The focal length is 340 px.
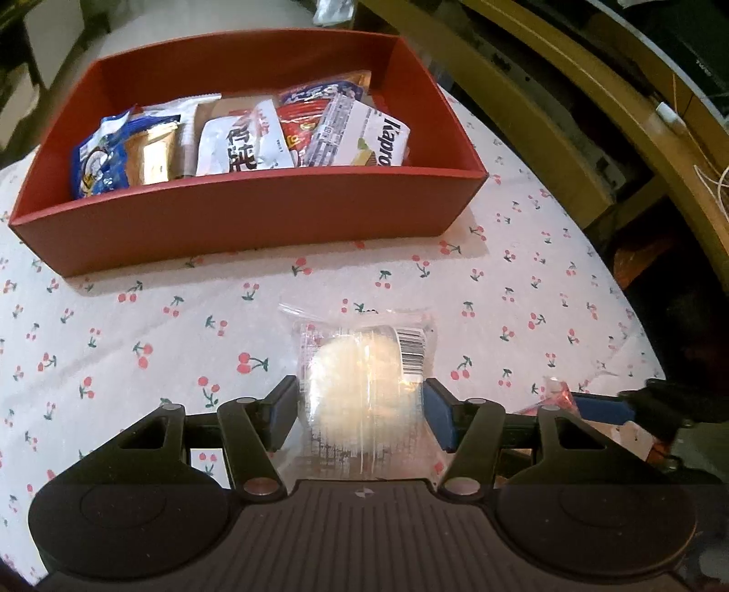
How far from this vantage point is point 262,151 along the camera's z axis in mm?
182

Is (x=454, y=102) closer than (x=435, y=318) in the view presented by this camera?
No

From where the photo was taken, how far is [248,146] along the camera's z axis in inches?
7.13

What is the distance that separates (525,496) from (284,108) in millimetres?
244

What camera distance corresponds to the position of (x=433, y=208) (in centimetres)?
20.4

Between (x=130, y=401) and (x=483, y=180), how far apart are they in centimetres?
24.1

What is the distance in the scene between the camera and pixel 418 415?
134 millimetres

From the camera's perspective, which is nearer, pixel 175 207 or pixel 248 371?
pixel 175 207

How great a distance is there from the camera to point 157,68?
0.655ft

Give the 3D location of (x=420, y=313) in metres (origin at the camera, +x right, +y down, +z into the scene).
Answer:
(0.036, 0.003, 0.215)

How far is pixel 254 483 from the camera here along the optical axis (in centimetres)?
6.0

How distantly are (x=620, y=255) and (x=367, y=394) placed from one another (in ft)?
1.194

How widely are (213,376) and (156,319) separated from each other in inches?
1.97

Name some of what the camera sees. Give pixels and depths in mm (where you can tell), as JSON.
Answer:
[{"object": "clear packet", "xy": [365, 364]}, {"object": "cherry-print tablecloth", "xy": [160, 328], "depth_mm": 174}, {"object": "red box", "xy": [255, 219], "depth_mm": 176}]

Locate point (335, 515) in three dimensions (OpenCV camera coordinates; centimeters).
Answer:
(-0.5, 3.7, 5.2)

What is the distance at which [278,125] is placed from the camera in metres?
0.183

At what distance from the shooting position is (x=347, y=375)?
133 mm

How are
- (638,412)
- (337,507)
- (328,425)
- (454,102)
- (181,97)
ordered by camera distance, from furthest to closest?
(454,102) > (181,97) > (638,412) > (328,425) > (337,507)
